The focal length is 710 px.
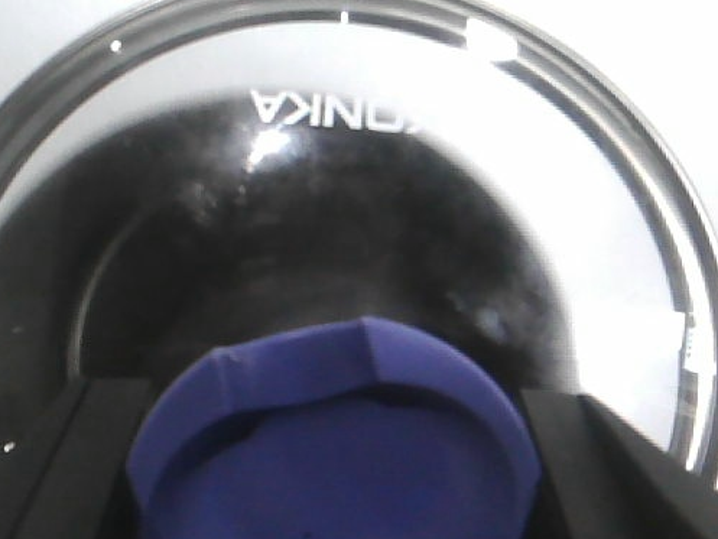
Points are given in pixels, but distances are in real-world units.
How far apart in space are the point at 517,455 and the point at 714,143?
0.798 ft

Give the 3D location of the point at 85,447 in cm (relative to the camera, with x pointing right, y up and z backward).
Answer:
(-3.6, -2.3, -9.3)

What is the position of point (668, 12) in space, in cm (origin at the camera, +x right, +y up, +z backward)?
(12.2, 10.2, -28.9)

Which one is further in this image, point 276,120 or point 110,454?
point 276,120

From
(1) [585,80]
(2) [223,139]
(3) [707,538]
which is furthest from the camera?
(1) [585,80]

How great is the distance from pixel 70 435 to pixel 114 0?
0.213 meters

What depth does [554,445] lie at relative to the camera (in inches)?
4.01

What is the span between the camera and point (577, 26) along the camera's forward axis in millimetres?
283

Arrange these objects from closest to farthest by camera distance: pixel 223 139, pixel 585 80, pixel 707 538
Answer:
pixel 707 538 → pixel 223 139 → pixel 585 80

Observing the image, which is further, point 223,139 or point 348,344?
point 223,139

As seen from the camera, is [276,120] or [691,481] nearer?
[691,481]

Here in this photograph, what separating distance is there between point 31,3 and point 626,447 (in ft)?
0.840

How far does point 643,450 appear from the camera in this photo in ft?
0.313

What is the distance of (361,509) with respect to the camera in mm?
94

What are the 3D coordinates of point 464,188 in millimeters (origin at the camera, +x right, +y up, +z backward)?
(34, 26, -232)

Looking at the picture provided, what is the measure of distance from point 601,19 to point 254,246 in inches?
6.71

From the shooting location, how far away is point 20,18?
0.849 ft

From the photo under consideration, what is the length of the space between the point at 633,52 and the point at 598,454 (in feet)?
0.751

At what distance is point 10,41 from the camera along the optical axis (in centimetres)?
25.8

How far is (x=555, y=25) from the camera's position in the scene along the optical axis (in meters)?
0.282

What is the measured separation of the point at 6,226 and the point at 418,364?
0.469 feet

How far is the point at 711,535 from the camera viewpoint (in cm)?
7.9

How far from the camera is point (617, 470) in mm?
97
